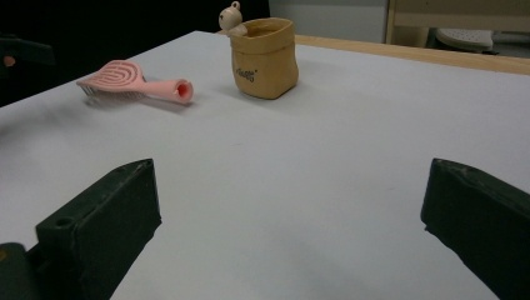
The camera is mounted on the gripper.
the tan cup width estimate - 0.07 m
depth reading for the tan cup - 0.30 m
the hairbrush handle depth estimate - 0.34 m
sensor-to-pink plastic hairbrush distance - 0.41 m
